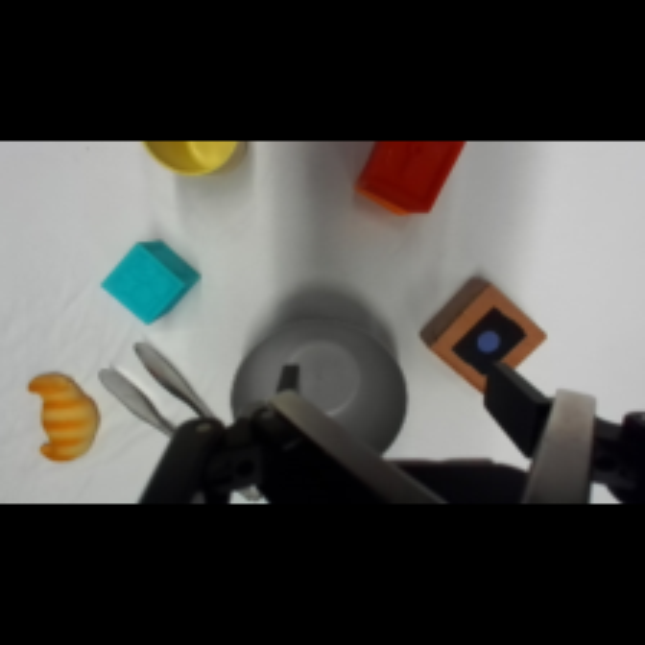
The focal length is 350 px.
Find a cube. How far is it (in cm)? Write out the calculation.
Location: (151, 280)
Edge pixels: (124, 256), (173, 300)
Size in the image = √((173 - 124)² + (300 - 256)²) = 66 px
Real size ≈ 5.7 cm
Depth = focal length × real size / size in the image = 350 × 5.7 / 66 = 30.2 cm
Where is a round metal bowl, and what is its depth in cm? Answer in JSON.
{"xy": [321, 378], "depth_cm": 39.9}
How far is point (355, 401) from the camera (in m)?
0.403
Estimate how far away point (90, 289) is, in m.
0.372
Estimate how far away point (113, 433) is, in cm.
41.4
